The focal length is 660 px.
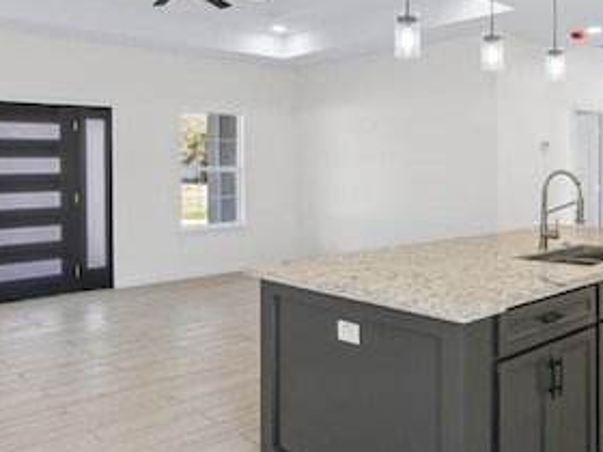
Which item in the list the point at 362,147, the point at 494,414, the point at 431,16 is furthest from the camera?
the point at 362,147

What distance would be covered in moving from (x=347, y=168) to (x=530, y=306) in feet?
19.6

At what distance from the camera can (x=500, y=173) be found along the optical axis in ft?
21.1

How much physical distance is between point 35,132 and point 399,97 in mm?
3880

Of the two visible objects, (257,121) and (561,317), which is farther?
(257,121)

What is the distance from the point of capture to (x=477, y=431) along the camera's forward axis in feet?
7.18

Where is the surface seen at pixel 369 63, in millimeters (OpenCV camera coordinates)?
(846, -1985, 7785)

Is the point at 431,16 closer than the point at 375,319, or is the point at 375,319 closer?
the point at 375,319

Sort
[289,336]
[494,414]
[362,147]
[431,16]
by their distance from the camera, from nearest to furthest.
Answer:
[494,414], [289,336], [431,16], [362,147]

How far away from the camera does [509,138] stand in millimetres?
6484

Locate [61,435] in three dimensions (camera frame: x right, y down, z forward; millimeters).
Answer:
(-1170, 1034, 3627)

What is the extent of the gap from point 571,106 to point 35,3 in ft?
18.7

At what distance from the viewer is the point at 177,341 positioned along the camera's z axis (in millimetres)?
5372

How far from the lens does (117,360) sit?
4.92 m

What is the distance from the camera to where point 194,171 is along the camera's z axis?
830cm

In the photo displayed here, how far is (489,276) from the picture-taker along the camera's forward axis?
8.25ft

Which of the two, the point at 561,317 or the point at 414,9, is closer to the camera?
the point at 561,317

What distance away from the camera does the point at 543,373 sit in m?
2.41

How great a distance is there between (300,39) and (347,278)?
587 centimetres

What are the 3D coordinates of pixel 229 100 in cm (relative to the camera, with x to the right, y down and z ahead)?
(-87, -161, 835)

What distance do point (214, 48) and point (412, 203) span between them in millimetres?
2865

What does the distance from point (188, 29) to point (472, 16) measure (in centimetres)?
320

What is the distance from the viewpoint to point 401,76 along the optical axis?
7.40 meters
